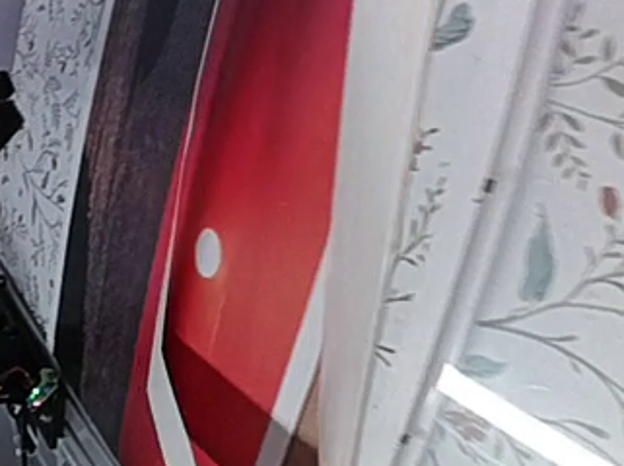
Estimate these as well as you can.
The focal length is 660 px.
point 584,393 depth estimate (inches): 7.7
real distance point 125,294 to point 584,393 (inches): 12.1
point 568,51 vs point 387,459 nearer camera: point 568,51
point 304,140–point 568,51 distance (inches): 5.0
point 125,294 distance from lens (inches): 16.7
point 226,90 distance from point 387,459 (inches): 7.7
